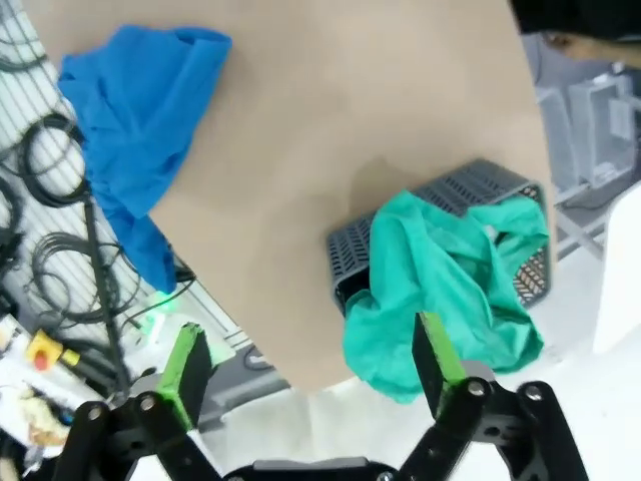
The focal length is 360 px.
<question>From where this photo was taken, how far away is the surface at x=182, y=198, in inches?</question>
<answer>Approximately 18.6 inches.</answer>
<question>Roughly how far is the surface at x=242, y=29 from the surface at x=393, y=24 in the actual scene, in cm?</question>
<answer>I'd say 18.5 centimetres.</answer>
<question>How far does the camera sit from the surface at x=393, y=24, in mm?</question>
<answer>It's about 390 millimetres away.</answer>
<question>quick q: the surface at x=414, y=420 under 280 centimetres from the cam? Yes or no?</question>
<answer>Yes</answer>
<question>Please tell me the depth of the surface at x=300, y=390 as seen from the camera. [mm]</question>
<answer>It's 709 millimetres away.</answer>
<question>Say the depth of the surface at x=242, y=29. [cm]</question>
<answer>Roughly 37.4 centimetres.</answer>
